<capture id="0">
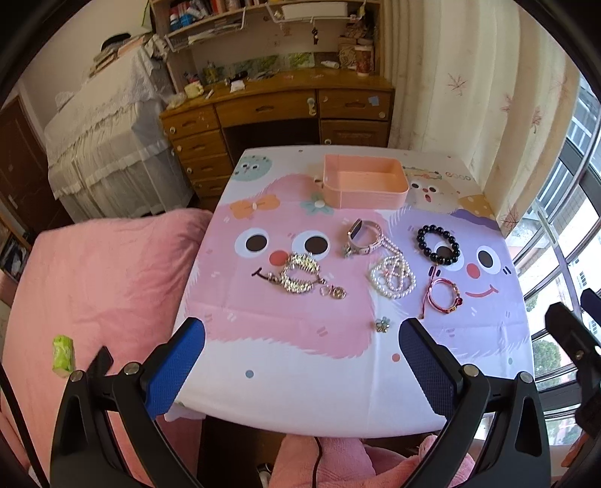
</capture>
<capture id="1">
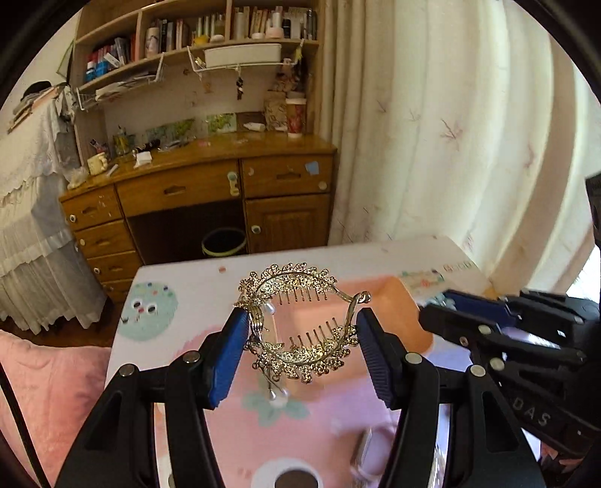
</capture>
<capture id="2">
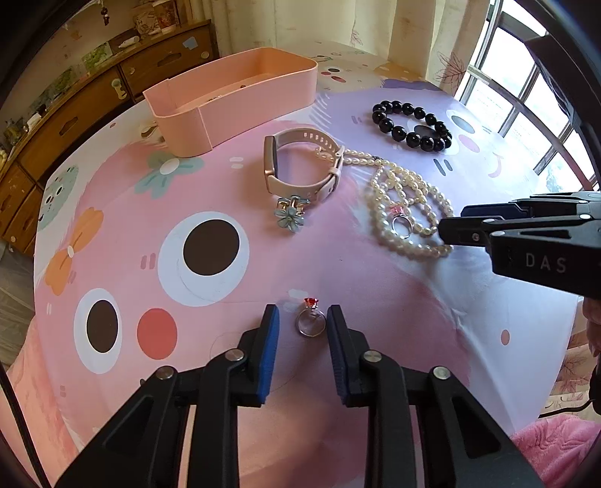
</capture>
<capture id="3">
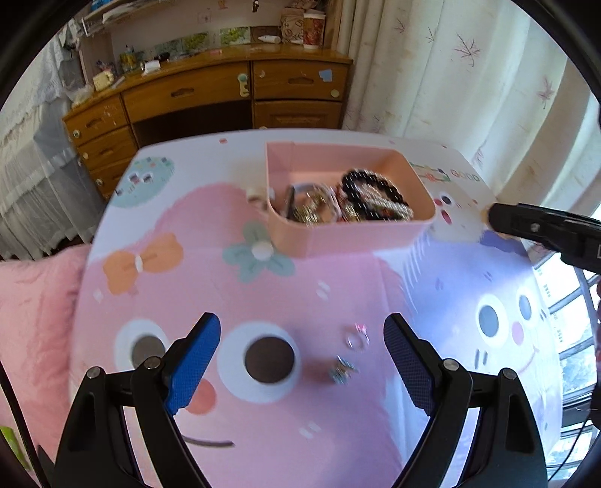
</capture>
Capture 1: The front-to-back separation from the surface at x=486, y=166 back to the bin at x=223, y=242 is 85 cm.
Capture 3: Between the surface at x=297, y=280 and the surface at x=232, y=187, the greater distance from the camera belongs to the surface at x=232, y=187.
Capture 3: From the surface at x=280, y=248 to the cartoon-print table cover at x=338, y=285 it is 6 cm.
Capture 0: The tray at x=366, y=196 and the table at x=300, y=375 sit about 33 cm from each other.
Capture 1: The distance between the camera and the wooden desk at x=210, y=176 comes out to 72 cm.
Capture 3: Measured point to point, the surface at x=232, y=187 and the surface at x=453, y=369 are 28 cm apart.
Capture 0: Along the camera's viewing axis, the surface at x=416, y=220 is 42 cm out.
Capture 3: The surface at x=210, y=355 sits 10 cm from the camera.
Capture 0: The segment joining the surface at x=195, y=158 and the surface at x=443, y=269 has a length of 132 cm.
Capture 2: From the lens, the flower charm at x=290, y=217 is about 14 cm away.
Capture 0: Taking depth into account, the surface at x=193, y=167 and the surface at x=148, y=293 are 94 cm apart.
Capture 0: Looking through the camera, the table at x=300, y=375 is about 29 cm away.
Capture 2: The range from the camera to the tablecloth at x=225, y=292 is 14 cm.
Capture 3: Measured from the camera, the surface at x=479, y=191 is 32 cm away.
